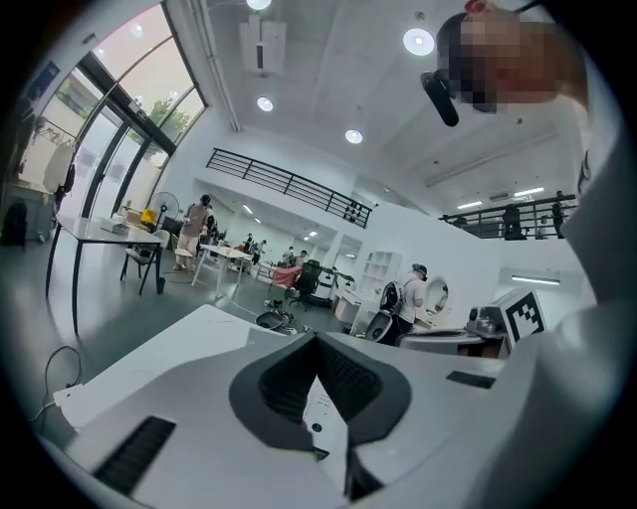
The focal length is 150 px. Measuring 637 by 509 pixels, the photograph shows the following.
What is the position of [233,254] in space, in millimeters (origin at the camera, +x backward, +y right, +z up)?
(-2417, -1469, -40)

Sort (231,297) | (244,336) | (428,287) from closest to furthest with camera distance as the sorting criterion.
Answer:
(244,336), (428,287), (231,297)

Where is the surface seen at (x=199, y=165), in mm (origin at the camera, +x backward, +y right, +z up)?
(-3473, -3581, 2654)

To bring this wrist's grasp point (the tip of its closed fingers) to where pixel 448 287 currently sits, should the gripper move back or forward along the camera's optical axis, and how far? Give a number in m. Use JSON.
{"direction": "forward", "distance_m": 1.577}

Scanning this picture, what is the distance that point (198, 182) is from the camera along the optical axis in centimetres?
376.6

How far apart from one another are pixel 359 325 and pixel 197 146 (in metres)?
6.16

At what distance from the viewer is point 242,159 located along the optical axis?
13.171 ft

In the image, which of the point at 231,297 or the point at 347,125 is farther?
the point at 347,125

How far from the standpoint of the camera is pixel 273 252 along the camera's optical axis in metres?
4.64

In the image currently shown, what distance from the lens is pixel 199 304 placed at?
169.5 centimetres

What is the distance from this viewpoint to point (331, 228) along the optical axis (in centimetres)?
463.2

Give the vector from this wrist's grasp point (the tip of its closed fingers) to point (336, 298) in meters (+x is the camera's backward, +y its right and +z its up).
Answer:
(-3.599, 0.481, -1.124)

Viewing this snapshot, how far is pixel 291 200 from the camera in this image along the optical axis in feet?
14.35

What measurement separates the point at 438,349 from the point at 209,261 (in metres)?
3.03

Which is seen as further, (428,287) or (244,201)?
(244,201)

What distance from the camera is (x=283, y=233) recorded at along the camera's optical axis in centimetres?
479.9

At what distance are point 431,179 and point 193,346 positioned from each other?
6899mm

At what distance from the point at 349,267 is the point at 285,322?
10.073 ft

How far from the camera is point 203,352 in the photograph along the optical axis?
352mm

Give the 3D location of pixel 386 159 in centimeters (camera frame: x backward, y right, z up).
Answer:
(-452.2, 242.9, 329.4)

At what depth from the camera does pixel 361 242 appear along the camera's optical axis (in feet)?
15.81

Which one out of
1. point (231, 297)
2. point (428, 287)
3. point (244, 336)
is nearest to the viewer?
point (244, 336)

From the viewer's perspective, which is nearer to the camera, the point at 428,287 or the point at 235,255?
the point at 428,287

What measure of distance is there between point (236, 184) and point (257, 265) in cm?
258.1

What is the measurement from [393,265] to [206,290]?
3.47 m

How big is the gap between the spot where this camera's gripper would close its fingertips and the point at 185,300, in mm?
2390

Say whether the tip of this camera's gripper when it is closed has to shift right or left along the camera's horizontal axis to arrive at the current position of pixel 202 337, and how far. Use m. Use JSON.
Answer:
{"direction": "left", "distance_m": 0.415}
